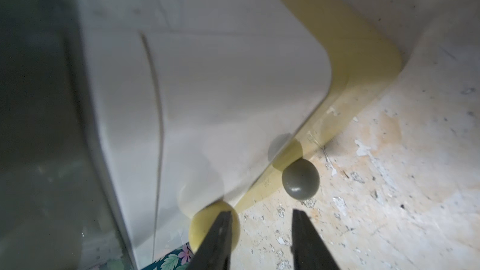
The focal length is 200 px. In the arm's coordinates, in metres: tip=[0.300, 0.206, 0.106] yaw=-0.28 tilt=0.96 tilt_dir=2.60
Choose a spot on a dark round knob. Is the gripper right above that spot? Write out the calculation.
Dark round knob: at (301, 173)
Where the gripper would land: (363, 160)
Error right in the picture ≈ -0.022 m
Error up in the picture ≈ -0.007 m
Picture right, in the arm's axes = (cos(yaw), sin(yaw)) = (cos(-0.28), sin(-0.28)) = (0.961, -0.276)
Picture up, in the arm's axes = (-sin(yaw), cos(yaw)) = (0.276, 0.961)
Move = error right · picture right + error up · picture up = -0.022 · (0.961, -0.276) + (-0.007) · (0.276, 0.961) = (-0.023, -0.001) m
Target = tip + move = (0.300, 0.206) + (-0.023, -0.001) = (0.277, 0.205) m
Distance to move = √((-0.023)² + (-0.001)²) = 0.023 m
Lined up (within 0.02 m)? 0.023 ≥ 0.02, so no
